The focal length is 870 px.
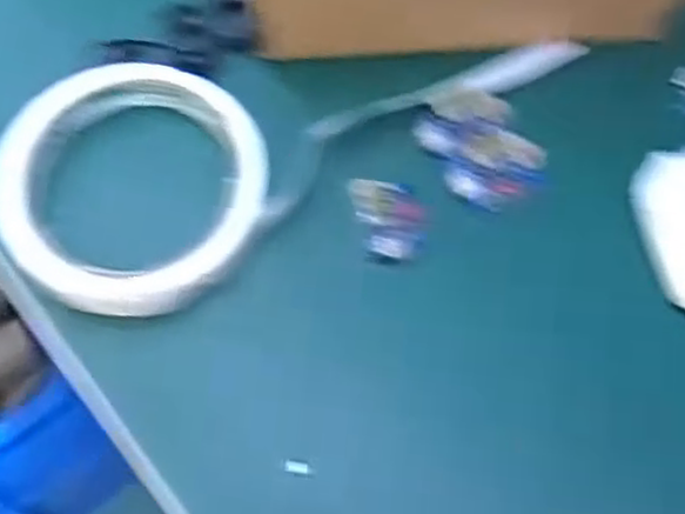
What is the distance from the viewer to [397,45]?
0.342m

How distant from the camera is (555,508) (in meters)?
0.331

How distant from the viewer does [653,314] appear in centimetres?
31.2

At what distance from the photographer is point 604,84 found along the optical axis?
33.8 cm

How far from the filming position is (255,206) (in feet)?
0.983

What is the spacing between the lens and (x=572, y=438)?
0.329 meters

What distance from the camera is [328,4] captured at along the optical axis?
32.6 centimetres

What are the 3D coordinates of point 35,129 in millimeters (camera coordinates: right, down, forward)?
(-111, -46, 302)

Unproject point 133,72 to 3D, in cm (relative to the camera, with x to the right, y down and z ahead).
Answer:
(-7.8, -6.9, 31.2)

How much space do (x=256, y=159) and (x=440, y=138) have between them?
6.9cm

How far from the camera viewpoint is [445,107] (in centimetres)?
32.6

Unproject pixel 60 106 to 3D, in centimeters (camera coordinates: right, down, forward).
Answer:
(-10.4, -5.5, 30.5)

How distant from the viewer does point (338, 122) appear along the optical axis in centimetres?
32.7
